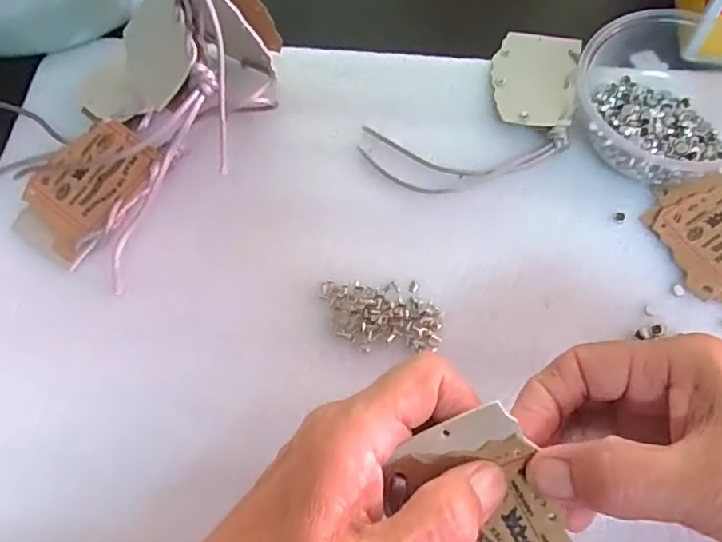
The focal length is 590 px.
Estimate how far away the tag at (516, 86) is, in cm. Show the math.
Opposite edges: (379, 172), (582, 42)
Physical size: about 15.4 cm
Apparent size = sqrt((582 - 379)^2 + (172 - 42)^2) = 241 px
Distance = focal length * physical size / apparent size = 590 * 15.4 / 241 = 37.7 cm
